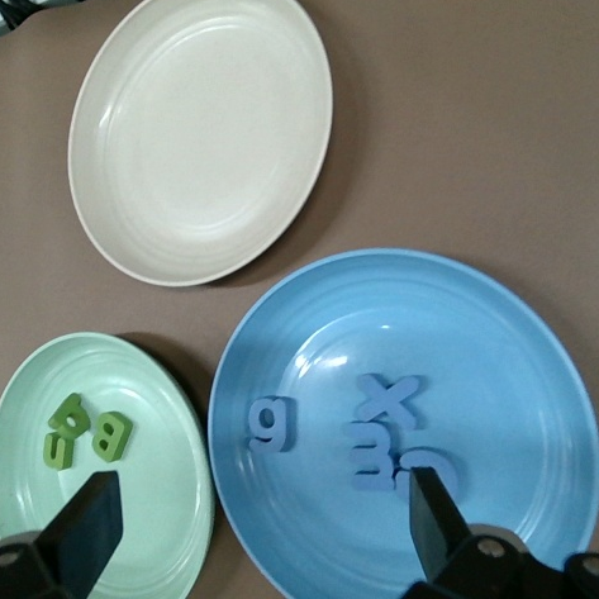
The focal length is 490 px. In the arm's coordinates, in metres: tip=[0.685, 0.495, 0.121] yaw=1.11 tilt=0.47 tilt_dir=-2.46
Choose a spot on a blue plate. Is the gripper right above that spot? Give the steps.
Blue plate: pixel (385, 361)
Spot straight below the gripper: (363, 421)
Offset right in the image ≈ 0.011 m
Offset up in the image ≈ 0.031 m
Image right, in the arm's axes = (cos(yaw), sin(yaw)) = (cos(1.11), sin(1.11)) = (0.445, 0.896)
Image up, in the arm's axes = (-sin(yaw), cos(yaw)) = (-0.896, 0.445)
Move = offset right × image right + offset up × image up = 0.011 × (0.445, 0.896) + 0.031 × (-0.896, 0.445) = (-0.023, 0.024) m
New position = tip + move = (0.685, 0.495) + (-0.023, 0.024) = (0.662, 0.519) m
Distance to move = √((-0.023)² + 0.024²) = 0.033 m
Lined up (within 0.02 m)? 0.033 ≥ 0.02, so no
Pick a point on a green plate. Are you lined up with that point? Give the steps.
Green plate: pixel (167, 497)
Spot straight below the gripper: (363, 421)
Offset right in the image ≈ -0.143 m
Offset up in the image ≈ -0.061 m
Image right, in the arm's axes = (cos(yaw), sin(yaw)) = (cos(1.11), sin(1.11)) = (0.445, 0.896)
Image up, in the arm's axes = (-sin(yaw), cos(yaw)) = (-0.896, 0.445)
Move = offset right × image right + offset up × image up = -0.143 × (0.445, 0.896) + (-0.061) × (-0.896, 0.445) = (-0.009, -0.155) m
New position = tip + move = (0.685, 0.495) + (-0.009, -0.155) = (0.676, 0.340) m
Distance to move = √((-0.009)² + (-0.155)²) = 0.155 m
Lined up (within 0.02 m)? 0.155 ≥ 0.02, so no
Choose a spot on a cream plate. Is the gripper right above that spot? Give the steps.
Cream plate: pixel (199, 137)
Spot straight below the gripper: (363, 421)
Offset right in the image ≈ -0.115 m
Offset up in the image ≈ 0.183 m
Image right, in the arm's axes = (cos(yaw), sin(yaw)) = (cos(1.11), sin(1.11)) = (0.445, 0.896)
Image up, in the arm's axes = (-sin(yaw), cos(yaw)) = (-0.896, 0.445)
Move = offset right × image right + offset up × image up = -0.115 × (0.445, 0.896) + 0.183 × (-0.896, 0.445) = (-0.215, -0.022) m
New position = tip + move = (0.685, 0.495) + (-0.215, -0.022) = (0.470, 0.473) m
Distance to move = √((-0.215)² + (-0.022)²) = 0.216 m
Lined up (within 0.02 m)? 0.216 ≥ 0.02, so no
